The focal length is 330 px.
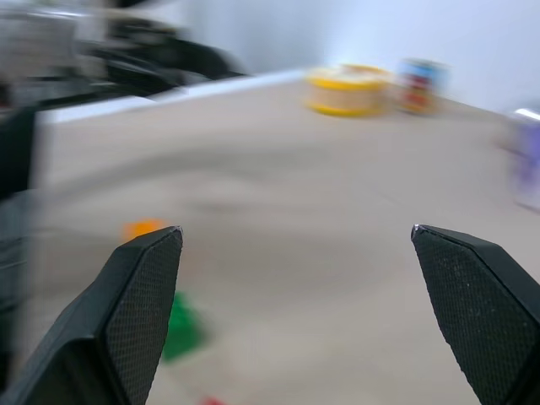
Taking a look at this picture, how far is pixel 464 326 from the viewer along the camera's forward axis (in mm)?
76

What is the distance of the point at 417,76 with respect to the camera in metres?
0.631

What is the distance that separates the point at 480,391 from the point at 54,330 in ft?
0.279

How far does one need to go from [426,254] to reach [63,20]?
1.066 ft

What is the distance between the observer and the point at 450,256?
0.081 metres

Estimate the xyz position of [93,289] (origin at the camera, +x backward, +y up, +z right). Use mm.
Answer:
(-64, -17, -33)

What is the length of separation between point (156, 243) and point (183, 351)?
0.177 m

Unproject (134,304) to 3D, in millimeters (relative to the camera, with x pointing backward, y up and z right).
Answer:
(-66, -20, -26)

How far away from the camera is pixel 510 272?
2.67 inches

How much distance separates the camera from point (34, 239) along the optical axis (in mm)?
351

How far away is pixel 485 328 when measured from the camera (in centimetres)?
6.9

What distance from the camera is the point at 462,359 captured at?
76 millimetres

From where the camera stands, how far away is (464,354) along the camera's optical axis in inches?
2.99

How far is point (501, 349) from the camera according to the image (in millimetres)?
64

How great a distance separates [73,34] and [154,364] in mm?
301

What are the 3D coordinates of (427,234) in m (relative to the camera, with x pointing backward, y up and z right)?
(-0.092, -0.009, 0.045)
